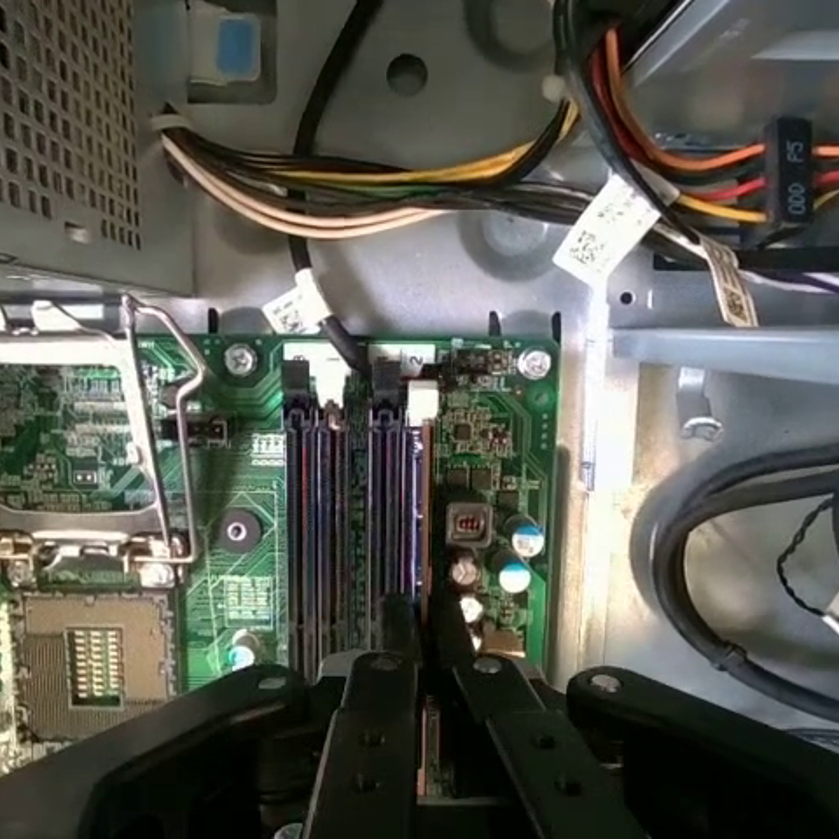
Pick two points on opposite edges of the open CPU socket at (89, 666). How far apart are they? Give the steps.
Real size ≈ 4.0 cm
Opposite edges: (18, 668), (172, 665)
Size in pixels = sqrt((172 - 18)^2 + (668 - 665)^2) = 154 px
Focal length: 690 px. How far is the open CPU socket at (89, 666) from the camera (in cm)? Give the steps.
Distance from the camera = focal length * real size / size in pixels = 690 * 4.0 / 154 = 17.9 cm
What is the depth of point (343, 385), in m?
0.165
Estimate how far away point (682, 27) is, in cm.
10.6
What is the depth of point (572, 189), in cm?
16.7
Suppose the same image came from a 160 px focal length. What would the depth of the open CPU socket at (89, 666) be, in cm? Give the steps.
Distance from the camera = focal length * real size / size in pixels = 160 * 4.0 / 154 = 4.2 cm
